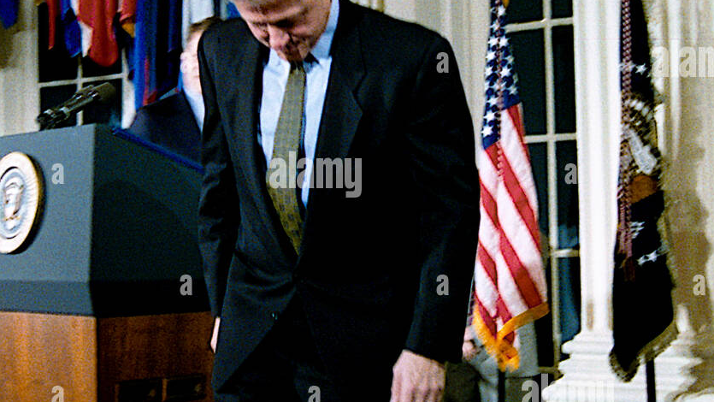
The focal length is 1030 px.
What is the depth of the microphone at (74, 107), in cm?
211.3
